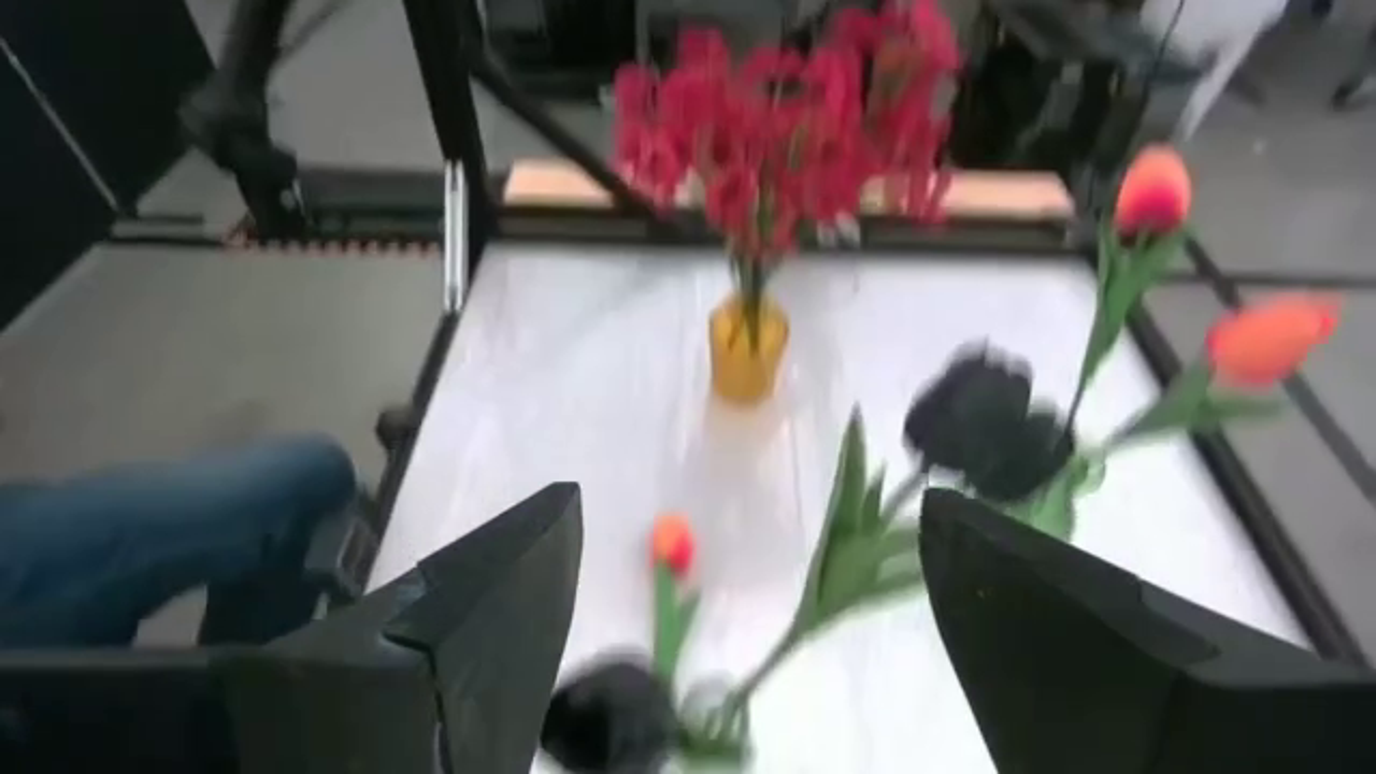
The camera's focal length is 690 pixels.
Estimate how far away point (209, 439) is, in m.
1.677
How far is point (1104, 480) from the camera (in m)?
0.612
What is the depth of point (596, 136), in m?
2.649
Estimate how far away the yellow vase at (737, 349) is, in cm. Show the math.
Actual size ≈ 6.6 cm
Endpoints: (710, 349), (783, 349)
Apparent size = 783 − 710 = 73 px
Distance from the camera = focal length × actual size / apparent size = 690 × 6.6 / 73 = 62.4 cm
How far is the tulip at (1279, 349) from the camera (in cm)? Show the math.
Actual size ≈ 3.1 cm
Endpoints: (1263, 304), (1289, 375)
Apparent size = √((1289 − 1263)² + (375 − 304)²) = 76 px
Distance from the camera = focal length × actual size / apparent size = 690 × 3.1 / 76 = 28.1 cm
